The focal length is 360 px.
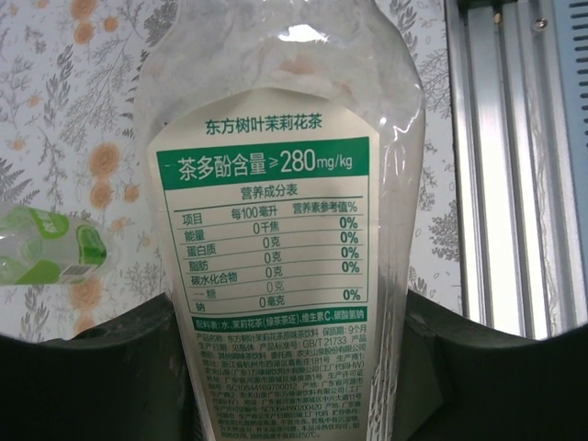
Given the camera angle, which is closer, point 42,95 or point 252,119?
point 252,119

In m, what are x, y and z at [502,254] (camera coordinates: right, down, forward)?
(0.180, 0.028, 0.303)

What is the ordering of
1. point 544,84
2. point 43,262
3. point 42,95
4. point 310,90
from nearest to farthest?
point 310,90 < point 43,262 < point 544,84 < point 42,95

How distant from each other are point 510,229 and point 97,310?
409 mm

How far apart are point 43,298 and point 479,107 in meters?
0.491

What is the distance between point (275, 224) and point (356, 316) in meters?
0.027

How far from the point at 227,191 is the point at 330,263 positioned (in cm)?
2.5

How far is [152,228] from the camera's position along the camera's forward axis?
38.1 cm

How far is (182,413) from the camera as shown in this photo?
0.282 feet

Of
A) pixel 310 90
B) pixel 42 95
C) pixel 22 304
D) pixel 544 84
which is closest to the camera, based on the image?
pixel 310 90

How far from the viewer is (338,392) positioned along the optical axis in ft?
0.270

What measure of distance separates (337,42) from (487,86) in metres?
0.327

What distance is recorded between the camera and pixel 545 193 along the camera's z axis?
0.995 feet

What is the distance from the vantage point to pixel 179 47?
0.067m

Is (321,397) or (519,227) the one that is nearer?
(321,397)

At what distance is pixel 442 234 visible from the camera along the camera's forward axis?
316 mm

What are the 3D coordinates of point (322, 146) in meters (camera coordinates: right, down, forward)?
(0.006, -0.014, 0.068)

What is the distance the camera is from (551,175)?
0.998 feet

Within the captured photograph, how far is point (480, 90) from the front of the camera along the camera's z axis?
0.329 m

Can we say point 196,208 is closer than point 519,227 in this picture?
Yes

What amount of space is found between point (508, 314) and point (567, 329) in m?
0.043

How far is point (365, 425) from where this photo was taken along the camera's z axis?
8.8 centimetres

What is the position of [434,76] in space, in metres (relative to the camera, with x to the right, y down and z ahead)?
(0.137, -0.138, 0.340)
